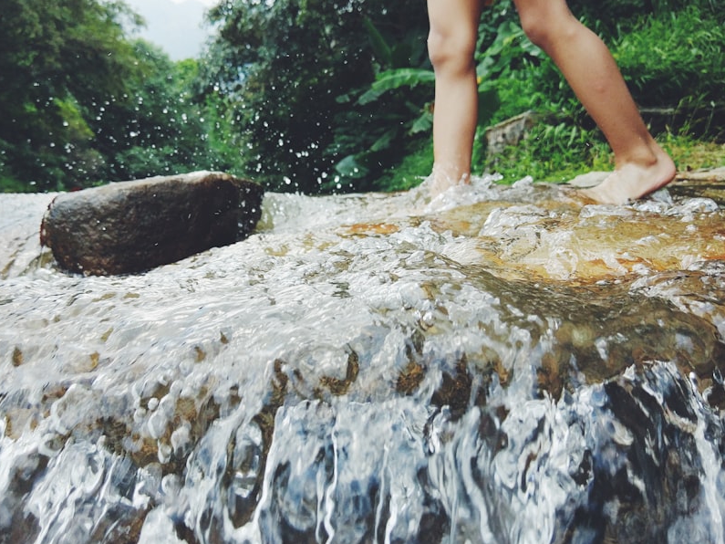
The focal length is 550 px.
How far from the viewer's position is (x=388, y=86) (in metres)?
6.68

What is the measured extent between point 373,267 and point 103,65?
56.0 feet

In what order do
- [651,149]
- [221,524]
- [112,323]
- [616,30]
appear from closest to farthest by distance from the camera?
[221,524]
[112,323]
[651,149]
[616,30]

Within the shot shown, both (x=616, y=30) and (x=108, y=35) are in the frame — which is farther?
(x=108, y=35)

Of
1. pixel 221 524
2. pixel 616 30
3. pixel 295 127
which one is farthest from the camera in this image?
pixel 295 127

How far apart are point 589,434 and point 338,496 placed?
38 centimetres

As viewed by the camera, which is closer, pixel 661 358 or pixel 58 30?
pixel 661 358

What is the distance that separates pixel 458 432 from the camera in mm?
836

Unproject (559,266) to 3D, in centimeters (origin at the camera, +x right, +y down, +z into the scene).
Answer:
(46, -1, 132)

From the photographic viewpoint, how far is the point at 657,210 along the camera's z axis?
181 cm

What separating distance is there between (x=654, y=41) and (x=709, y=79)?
1.05 m

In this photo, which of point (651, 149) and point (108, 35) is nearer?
point (651, 149)

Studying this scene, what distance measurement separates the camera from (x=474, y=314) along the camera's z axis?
3.12ft

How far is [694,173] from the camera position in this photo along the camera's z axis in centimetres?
316

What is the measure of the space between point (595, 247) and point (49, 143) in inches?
685

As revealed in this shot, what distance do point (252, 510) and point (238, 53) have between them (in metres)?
11.6

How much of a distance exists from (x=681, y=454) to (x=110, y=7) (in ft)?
67.0

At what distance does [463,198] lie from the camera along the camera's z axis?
214cm

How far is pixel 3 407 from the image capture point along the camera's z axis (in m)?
0.90

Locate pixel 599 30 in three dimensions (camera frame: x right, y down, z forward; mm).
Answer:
(2709, -2775, 6598)

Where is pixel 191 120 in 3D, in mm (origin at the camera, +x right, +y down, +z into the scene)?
(-8968, -7939, 28257)

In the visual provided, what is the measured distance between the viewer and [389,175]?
7.93 m

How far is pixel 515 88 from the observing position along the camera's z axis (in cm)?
642
